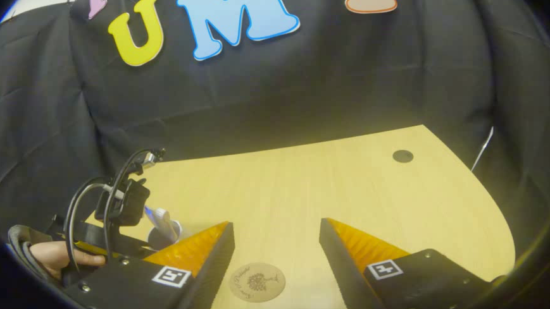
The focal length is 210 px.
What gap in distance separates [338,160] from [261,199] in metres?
0.226

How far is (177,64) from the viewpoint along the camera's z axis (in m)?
0.586

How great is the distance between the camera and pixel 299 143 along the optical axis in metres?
0.644

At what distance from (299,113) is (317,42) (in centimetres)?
23.9

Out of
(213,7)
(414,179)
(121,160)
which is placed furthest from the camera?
(121,160)

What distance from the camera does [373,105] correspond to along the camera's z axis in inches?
20.38

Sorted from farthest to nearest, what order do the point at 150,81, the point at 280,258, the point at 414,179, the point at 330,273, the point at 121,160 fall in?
1. the point at 121,160
2. the point at 150,81
3. the point at 414,179
4. the point at 280,258
5. the point at 330,273

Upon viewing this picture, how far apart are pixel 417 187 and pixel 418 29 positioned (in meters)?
0.464

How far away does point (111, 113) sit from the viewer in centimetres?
72.8

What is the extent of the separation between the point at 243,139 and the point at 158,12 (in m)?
0.643

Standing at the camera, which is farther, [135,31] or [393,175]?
[135,31]

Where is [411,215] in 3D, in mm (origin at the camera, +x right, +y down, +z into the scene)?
(248, 133, 298)

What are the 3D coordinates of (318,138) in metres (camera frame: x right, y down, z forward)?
(0.133, -0.056, 0.617)

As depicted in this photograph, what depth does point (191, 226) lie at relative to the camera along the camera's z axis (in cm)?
41.2

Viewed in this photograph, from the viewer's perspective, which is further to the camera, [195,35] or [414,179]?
[195,35]

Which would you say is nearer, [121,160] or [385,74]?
[385,74]

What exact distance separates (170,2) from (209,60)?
0.323 m

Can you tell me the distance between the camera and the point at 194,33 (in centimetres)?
50.5

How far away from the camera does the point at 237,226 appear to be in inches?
15.52

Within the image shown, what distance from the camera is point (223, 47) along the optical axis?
512 millimetres

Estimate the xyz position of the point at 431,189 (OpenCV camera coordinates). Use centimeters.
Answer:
(32.2, 9.2, 32.4)

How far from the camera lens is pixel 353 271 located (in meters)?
0.079

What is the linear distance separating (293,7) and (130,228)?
78.4 centimetres
